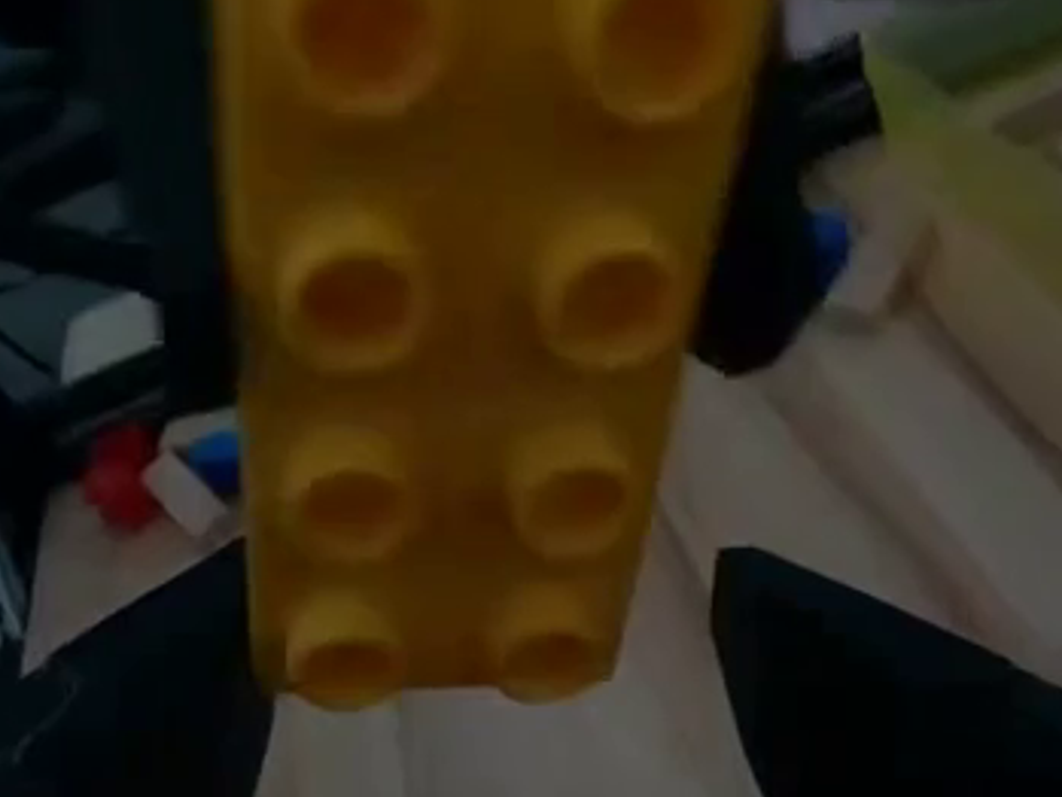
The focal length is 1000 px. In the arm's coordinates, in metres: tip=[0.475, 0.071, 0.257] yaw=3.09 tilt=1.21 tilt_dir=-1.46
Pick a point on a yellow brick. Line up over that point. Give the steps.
Yellow brick: at (482, 281)
Going straight down, the gripper lands at: (512, 574)
Error right in the picture ≈ 0.013 m, ignoring height (the point only appears left of the landing spot because of the viewpoint)
Error up in the picture ≈ -0.011 m, ignoring height (the point only appears above the landing spot because of the viewpoint)
Picture right, in the arm's axes = (cos(yaw), sin(yaw)) = (cos(3.09), sin(3.09)) = (-0.999, 0.052)
Picture up, in the arm's axes = (-sin(yaw), cos(yaw)) = (-0.052, -0.999)
Move = error right × picture right + error up × picture up = 0.013 × (-0.999, 0.052) + (-0.011) × (-0.052, -0.999) = (-0.012, 0.012) m
New position = tip + move = (0.475, 0.071) + (-0.012, 0.012) = (0.463, 0.083) m
Length of the move = √((-0.012)² + 0.012²) = 0.017 m
Lined up to begin with (within 0.02 m)? 0.017 < 0.02, so yes
